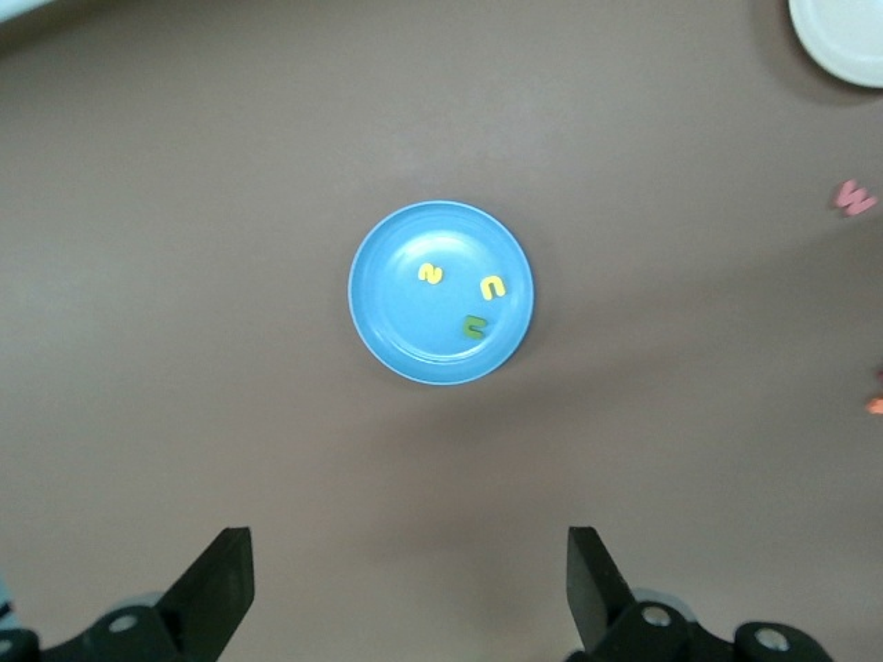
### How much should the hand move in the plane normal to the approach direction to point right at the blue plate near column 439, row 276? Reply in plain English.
The in-plane displacement from the gripper axis to the blue plate near column 439, row 276 amounts to 3 mm to the right and 91 mm up.

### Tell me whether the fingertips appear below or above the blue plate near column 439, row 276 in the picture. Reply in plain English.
The fingertips appear below the blue plate near column 439, row 276 in the picture.

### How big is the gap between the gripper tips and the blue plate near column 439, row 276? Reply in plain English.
The blue plate near column 439, row 276 sits 433 mm from the gripper's fingertips.

